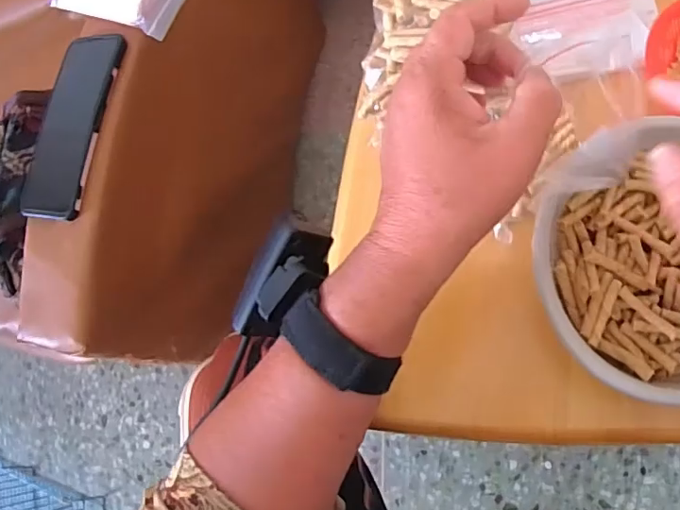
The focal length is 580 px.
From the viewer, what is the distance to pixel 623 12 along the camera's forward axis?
0.43m

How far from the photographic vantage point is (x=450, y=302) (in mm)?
433

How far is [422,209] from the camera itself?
0.26m

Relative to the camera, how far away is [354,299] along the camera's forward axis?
26.9cm

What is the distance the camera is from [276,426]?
0.910 feet

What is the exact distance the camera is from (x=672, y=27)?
0.38 m

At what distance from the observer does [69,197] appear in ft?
1.49

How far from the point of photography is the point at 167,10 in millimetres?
465
